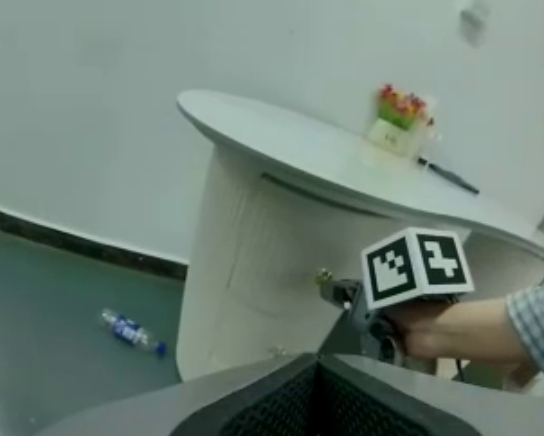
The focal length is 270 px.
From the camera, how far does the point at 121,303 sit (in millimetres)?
885

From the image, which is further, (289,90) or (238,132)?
(289,90)

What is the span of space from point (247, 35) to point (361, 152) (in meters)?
0.491

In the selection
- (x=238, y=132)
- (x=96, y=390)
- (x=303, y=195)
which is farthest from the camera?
(x=96, y=390)

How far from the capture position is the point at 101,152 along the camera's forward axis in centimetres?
81.9

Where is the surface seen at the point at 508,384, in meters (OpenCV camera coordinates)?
(1.556, 1.143, 1.246)

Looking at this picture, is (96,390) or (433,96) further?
(433,96)

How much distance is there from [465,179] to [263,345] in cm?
96.7

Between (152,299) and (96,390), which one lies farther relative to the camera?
(152,299)

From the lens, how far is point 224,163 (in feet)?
1.384

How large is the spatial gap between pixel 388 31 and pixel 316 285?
2.527 ft

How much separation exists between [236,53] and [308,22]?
0.727 feet

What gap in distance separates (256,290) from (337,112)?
0.613 m

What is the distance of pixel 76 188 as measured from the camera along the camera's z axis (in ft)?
2.856

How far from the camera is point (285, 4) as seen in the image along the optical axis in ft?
2.123

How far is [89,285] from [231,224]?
31.33 inches

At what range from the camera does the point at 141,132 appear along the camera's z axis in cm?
80.0

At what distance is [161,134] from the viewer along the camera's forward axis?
31.74 inches

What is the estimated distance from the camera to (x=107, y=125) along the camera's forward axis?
0.782 metres

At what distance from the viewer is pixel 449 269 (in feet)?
0.724

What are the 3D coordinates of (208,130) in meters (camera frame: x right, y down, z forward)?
(-0.072, -0.097, 0.297)

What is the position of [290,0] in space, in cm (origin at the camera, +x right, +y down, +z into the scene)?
(3.6, -60.5, 64.2)

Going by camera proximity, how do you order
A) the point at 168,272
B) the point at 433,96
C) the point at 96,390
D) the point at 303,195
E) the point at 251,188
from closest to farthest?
the point at 303,195 < the point at 251,188 < the point at 96,390 < the point at 433,96 < the point at 168,272
